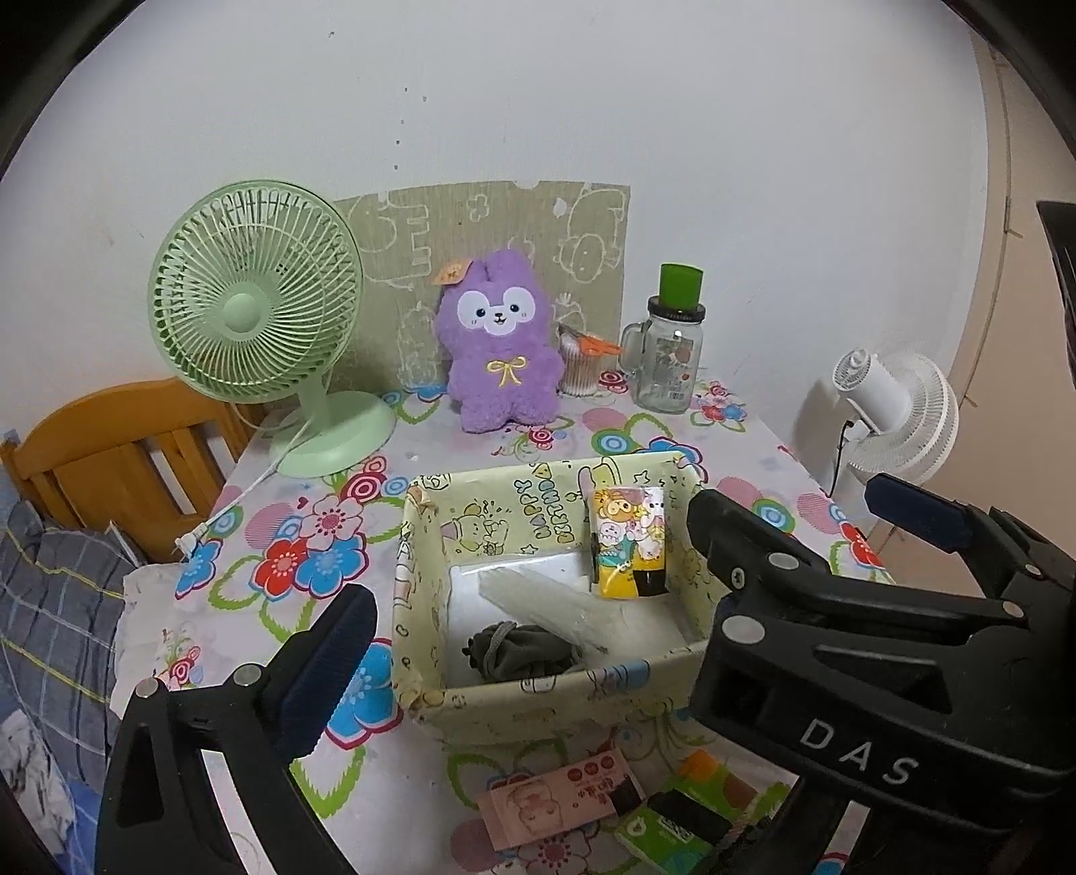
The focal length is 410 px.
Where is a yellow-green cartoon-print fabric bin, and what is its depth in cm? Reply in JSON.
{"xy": [543, 517], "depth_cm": 29.8}
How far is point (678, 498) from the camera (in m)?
0.286
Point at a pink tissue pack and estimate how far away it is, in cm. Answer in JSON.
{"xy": [532, 809], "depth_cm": 17.9}
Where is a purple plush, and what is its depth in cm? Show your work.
Pixel: (495, 317)
Endpoints: (449, 352), (549, 331)
Apparent size = sqrt((549 - 449)^2 + (352 - 331)^2) = 102 px
True size ≈ 12.2 cm
Distance from the camera = focal length * true size / apparent size = 410 * 12.2 / 102 = 49.0 cm
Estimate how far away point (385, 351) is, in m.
0.540
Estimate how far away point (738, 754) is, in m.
0.203
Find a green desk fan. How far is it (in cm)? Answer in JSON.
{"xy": [255, 281], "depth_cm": 25.0}
